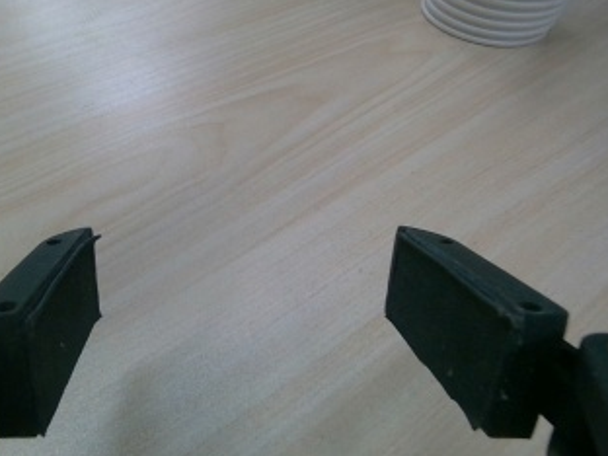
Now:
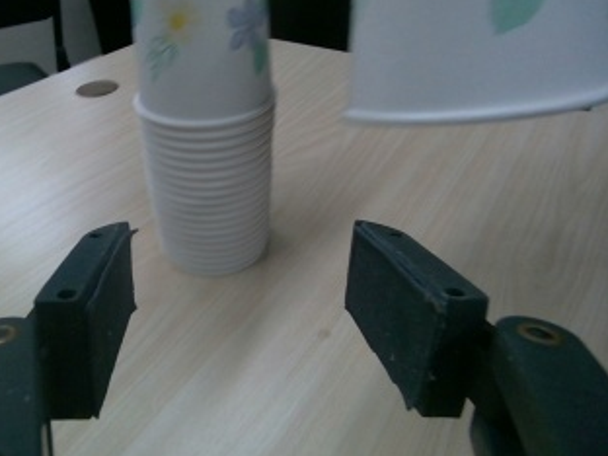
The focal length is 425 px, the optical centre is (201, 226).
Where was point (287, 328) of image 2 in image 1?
[579, 98]
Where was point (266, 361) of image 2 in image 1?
[558, 118]
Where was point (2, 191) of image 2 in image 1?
out of view
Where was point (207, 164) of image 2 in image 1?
out of view
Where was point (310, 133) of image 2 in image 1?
out of view
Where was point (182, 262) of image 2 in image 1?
[460, 22]
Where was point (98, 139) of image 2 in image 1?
out of view
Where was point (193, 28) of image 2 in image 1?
out of view
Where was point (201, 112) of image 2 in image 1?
out of view
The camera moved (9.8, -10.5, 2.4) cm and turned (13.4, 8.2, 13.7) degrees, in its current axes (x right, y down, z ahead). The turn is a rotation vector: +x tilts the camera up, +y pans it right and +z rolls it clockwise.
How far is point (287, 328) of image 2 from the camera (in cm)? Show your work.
Same point in image 1: (579, 98)
Lens distortion: small
Corrected for the turn = (579, 98) rotated by (-13.4, -8.2, -13.7) degrees = (442, 142)
Parallax in y = 142 - 328 = -186 px
Pixels from centre = 142 - 226 = -84 px
Depth = (focal length * move down - pixels from centre * move ahead) / parallax = (425 * (-10.5) - (-84) * 2.4) / (-186) = (-4462.5 - (-201.6)) / (-186) = -4260.9 / (-186) = 22.9 cm
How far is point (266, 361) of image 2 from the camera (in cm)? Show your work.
Same point in image 1: (558, 118)
Lens distortion: small
Corrected for the turn = (558, 118) rotated by (-13.4, -8.2, -13.7) degrees = (433, 161)
Parallax in y = 161 - 361 = -200 px
Pixels from centre = 161 - 226 = -65 px
Depth = (focal length * move down - pixels from centre * move ahead) / parallax = (425 * (-10.5) - (-65) * 2.4) / (-200) = (-4462.5 - (-156)) / (-200) = -4306.5 / (-200) = 21.5 cm
